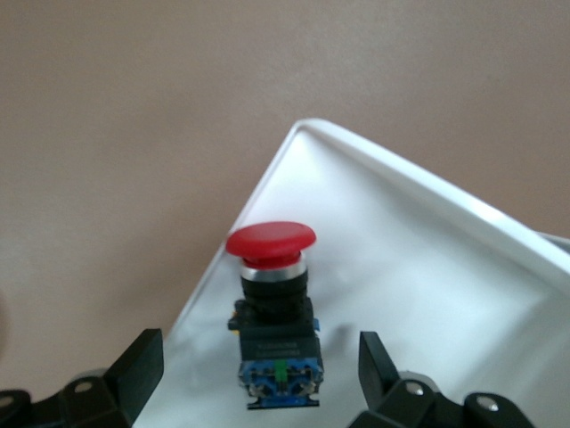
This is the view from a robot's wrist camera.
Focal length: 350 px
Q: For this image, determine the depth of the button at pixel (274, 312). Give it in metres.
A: 0.148 m.
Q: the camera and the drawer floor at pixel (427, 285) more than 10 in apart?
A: No.
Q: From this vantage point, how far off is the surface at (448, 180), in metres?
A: 0.307 m.
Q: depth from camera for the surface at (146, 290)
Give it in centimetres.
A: 32.8 cm.
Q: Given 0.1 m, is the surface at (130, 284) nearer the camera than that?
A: No.
